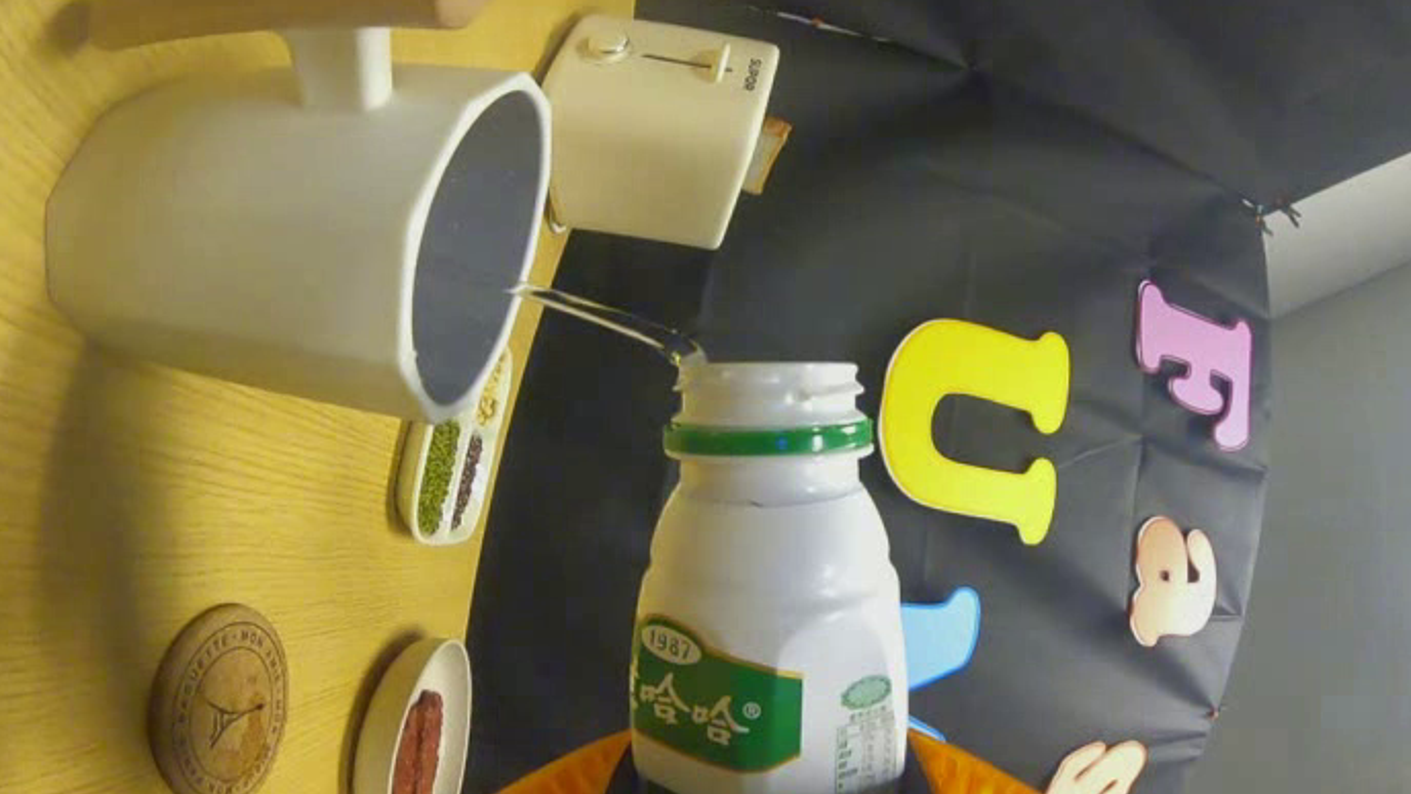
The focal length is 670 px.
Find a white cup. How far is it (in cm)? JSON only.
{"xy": [294, 220], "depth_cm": 7.2}
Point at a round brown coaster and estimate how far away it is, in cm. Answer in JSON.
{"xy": [247, 712], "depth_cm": 17.5}
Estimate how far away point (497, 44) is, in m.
0.294
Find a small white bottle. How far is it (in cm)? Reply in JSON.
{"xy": [768, 708], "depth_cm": 10.3}
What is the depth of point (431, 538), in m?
0.378
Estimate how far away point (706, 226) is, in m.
0.528
